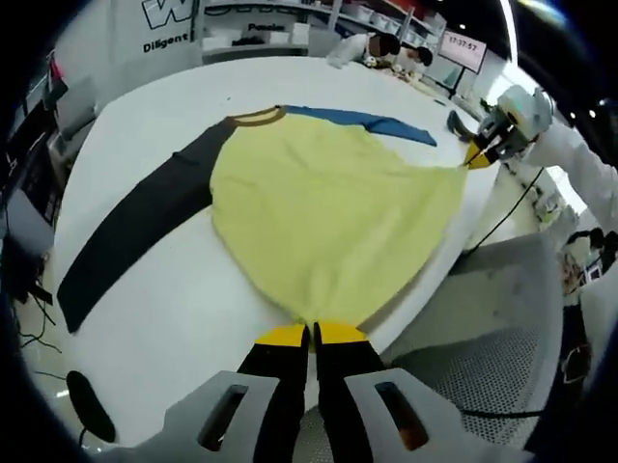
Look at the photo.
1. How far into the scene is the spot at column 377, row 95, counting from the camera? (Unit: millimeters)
608 millimeters
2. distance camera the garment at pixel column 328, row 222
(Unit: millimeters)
247 millimeters
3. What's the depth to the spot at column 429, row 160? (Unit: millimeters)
409 millimeters
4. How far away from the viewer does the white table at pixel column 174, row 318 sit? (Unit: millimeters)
158 millimeters
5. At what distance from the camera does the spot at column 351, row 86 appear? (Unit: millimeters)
617 millimeters
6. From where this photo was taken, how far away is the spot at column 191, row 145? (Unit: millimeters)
291 millimeters
